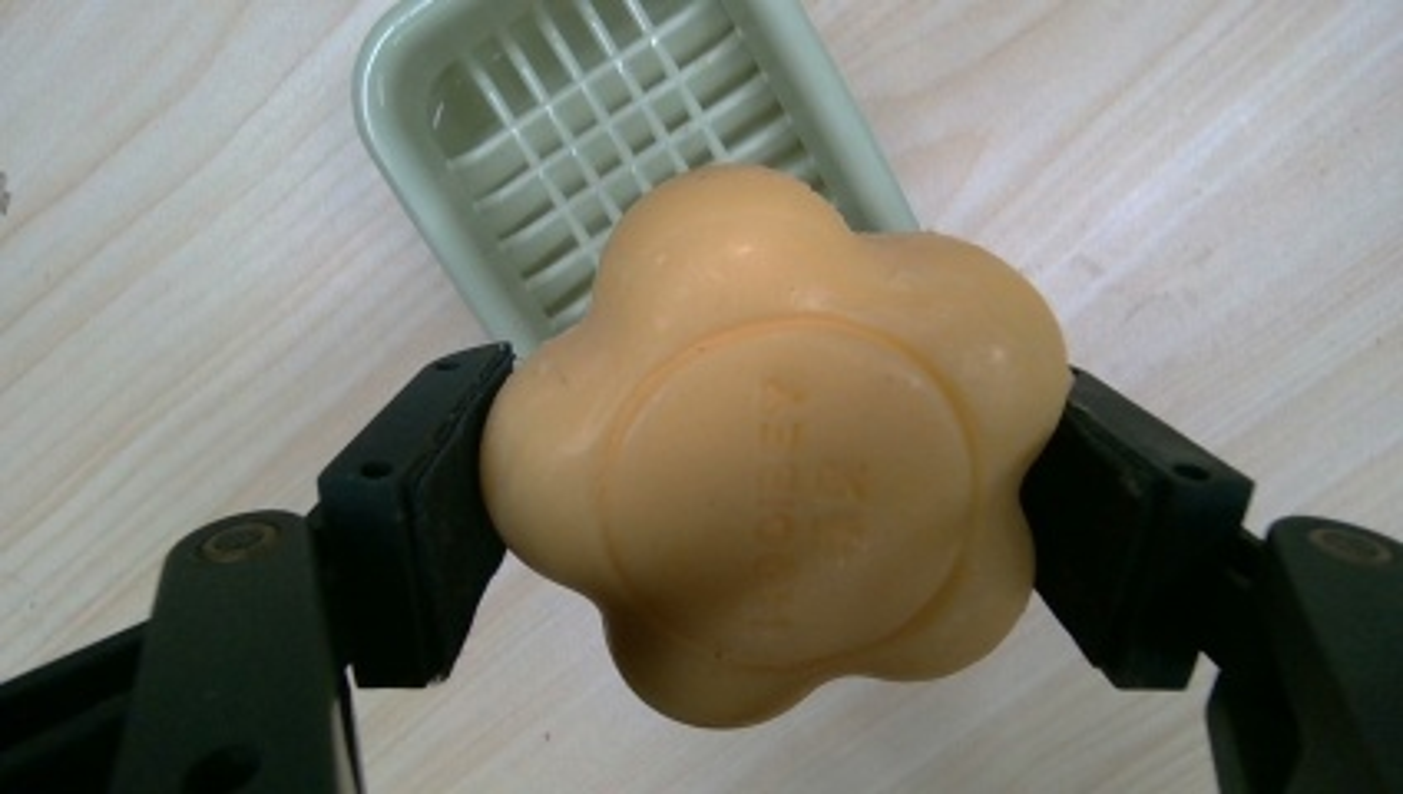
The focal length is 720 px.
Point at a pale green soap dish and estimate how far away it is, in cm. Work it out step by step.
Location: (537, 107)
Endpoints: (400, 199), (829, 61)
Size in pixels = sqrt((829 - 400)^2 + (199 - 61)^2) = 451 px
True size ≈ 8.7 cm
Depth = focal length * true size / size in pixels = 720 * 8.7 / 451 = 13.9 cm
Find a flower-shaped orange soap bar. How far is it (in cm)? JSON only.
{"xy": [762, 444], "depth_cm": 7.4}
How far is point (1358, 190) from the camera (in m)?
0.173
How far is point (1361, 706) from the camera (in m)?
0.051
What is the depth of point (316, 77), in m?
0.166
